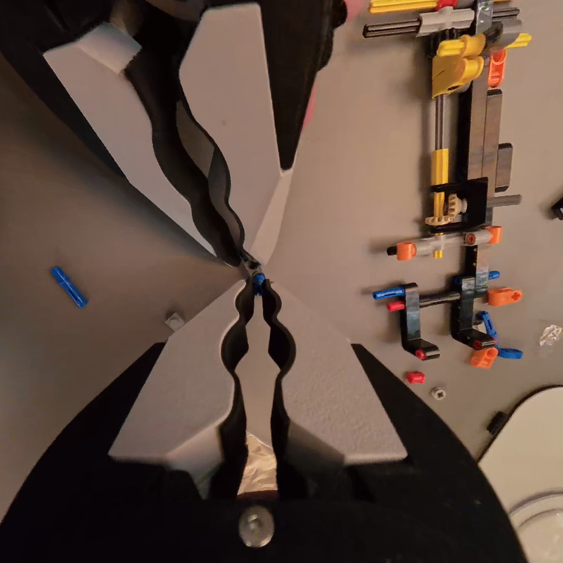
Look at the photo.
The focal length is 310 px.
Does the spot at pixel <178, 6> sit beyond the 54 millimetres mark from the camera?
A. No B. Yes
B. Yes
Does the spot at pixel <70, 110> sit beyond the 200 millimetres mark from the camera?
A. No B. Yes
A. No
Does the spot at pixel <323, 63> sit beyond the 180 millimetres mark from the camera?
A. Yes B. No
B. No
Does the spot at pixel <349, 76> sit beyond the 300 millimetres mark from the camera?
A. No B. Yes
A. No
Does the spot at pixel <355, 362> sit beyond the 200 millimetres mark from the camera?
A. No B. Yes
A. No
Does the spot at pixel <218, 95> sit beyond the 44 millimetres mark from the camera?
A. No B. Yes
B. Yes
